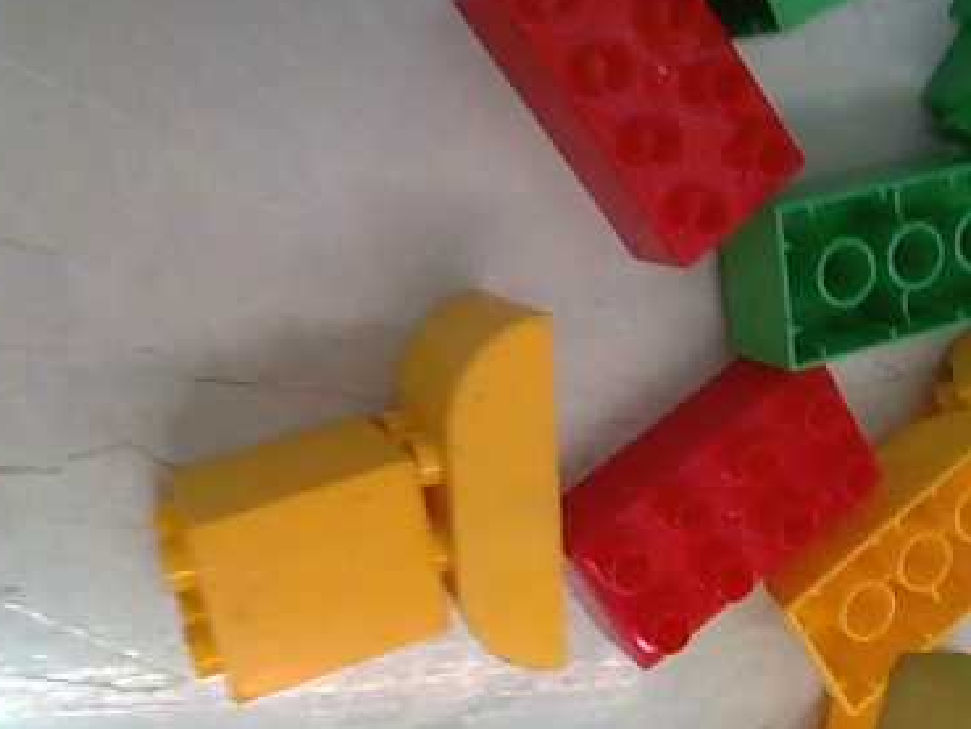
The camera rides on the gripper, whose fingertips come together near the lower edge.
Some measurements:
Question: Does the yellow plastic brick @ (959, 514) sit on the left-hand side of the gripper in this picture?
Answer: No.

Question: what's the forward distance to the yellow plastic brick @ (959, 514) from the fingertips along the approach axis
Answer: About 4.1 in.

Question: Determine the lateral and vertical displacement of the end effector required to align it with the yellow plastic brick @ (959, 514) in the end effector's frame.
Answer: Right 4.8 in, down 2.2 in.

